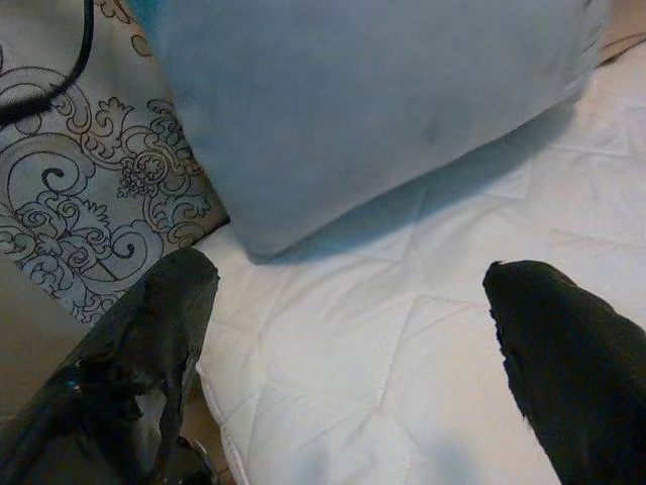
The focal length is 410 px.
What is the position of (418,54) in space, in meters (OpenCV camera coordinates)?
(0.069, -0.130, 0.281)

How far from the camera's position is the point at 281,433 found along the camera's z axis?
28.0 centimetres

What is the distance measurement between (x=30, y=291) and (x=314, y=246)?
0.831 feet

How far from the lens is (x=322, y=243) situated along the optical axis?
364 mm

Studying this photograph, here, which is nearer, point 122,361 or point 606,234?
point 122,361

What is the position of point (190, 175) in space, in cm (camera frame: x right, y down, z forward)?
(-12.5, -6.1, 38.8)

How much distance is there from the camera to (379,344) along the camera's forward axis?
28.8 centimetres

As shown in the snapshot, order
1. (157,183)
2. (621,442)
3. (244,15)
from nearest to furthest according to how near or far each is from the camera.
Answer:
(621,442)
(244,15)
(157,183)

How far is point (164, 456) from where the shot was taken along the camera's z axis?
0.069 meters

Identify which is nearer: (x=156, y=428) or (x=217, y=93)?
(x=156, y=428)

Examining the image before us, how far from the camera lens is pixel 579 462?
0.067 metres

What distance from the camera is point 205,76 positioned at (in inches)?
10.35

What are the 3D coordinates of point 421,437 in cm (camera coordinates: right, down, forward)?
(6.1, 11.9, 24.3)

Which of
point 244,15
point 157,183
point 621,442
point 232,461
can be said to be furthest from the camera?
point 157,183

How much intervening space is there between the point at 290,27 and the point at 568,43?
0.237 meters

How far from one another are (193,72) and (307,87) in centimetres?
7.5

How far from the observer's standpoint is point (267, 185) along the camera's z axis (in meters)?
0.300

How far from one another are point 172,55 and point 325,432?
265 millimetres

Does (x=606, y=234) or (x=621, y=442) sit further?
(x=606, y=234)

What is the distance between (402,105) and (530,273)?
0.230 metres

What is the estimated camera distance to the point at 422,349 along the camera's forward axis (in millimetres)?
278

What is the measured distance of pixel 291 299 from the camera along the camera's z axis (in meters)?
0.335

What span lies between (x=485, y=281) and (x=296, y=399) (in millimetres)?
220
